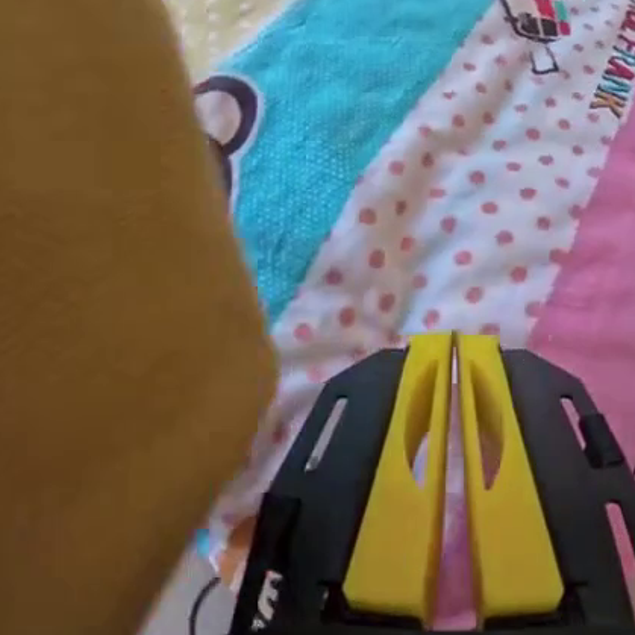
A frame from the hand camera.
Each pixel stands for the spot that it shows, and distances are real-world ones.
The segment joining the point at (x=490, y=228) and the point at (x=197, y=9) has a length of 259 mm.
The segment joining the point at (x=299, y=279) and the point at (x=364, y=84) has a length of 124 mm.
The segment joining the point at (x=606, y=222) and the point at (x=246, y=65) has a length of 228 mm.
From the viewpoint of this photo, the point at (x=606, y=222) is 187 mm away.
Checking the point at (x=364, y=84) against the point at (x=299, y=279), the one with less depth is the point at (x=299, y=279).
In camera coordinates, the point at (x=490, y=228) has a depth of 194 mm.
